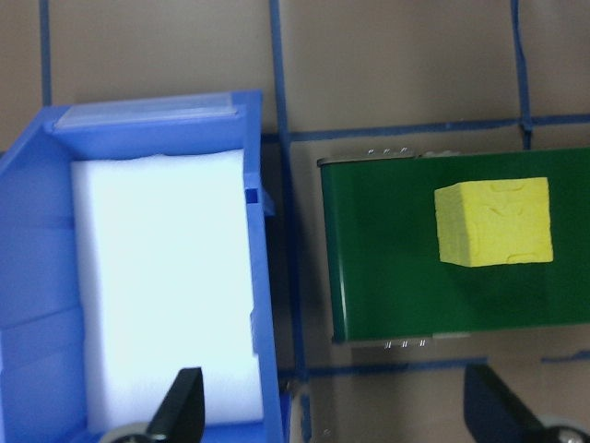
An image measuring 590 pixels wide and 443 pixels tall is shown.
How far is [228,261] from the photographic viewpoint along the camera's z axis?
41.1cm

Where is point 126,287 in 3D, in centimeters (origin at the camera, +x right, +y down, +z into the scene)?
(-16.3, 6.2, 40.5)

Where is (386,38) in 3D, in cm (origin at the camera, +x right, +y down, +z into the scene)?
(8.8, -18.4, 42.8)

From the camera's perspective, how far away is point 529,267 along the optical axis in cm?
35.9

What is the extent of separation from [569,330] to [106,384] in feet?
1.549

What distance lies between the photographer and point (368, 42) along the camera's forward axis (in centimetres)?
42.9

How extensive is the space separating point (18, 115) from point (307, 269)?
34.5 centimetres

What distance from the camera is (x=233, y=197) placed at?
1.348 feet

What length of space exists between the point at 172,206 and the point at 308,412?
0.261 m

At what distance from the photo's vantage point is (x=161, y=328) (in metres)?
0.405

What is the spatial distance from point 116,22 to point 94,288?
0.270 metres

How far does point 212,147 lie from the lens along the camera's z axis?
40.8cm

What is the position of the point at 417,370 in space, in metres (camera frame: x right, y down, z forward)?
(0.127, 0.159, 0.456)

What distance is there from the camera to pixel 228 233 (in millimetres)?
412

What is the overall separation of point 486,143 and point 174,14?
34.3cm

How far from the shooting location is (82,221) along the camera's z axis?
0.401 meters

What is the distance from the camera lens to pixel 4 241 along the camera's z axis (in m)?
0.322

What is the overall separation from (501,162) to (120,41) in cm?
38.8
